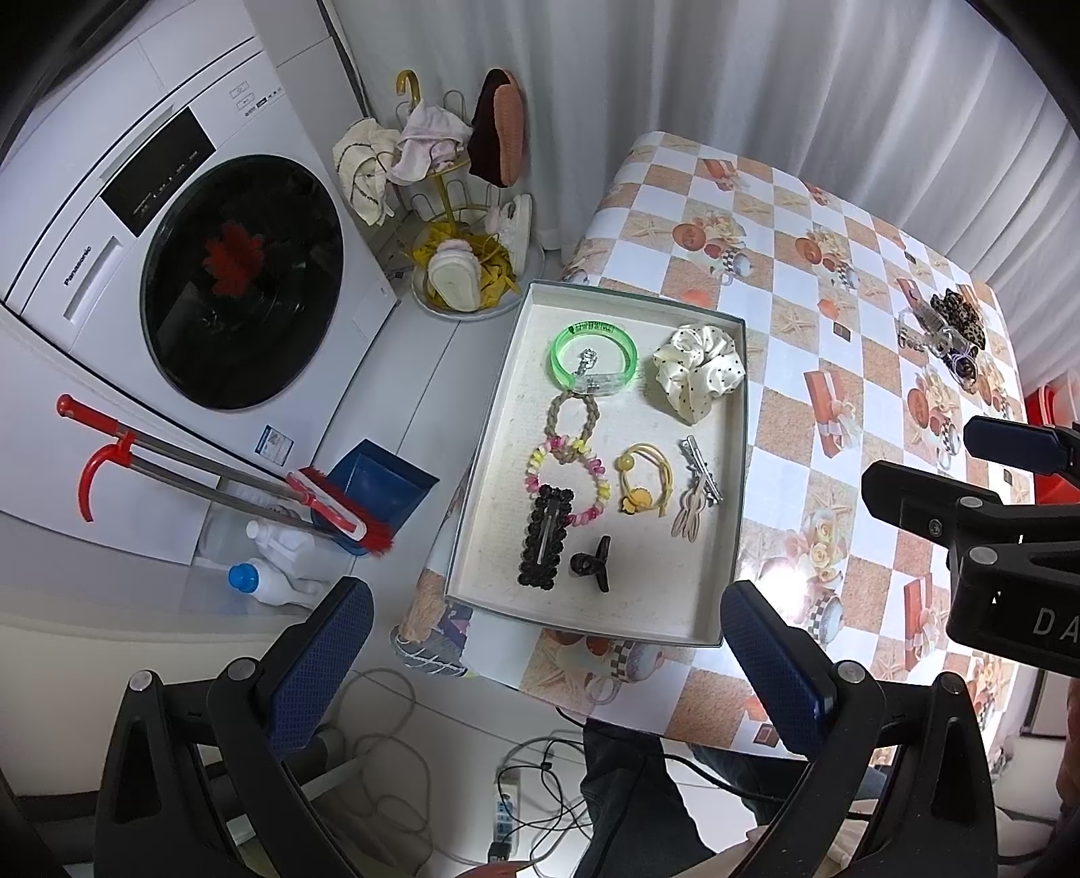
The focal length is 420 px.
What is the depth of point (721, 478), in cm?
33.9
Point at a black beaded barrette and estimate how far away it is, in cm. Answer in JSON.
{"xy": [549, 519], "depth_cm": 32.4}
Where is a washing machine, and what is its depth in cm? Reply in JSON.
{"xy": [219, 236], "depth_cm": 45.7}
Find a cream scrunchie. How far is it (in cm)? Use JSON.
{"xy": [695, 382], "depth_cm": 31.6}
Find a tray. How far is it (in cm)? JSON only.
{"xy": [669, 583], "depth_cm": 31.6}
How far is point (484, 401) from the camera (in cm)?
102.1
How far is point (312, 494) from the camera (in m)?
0.74
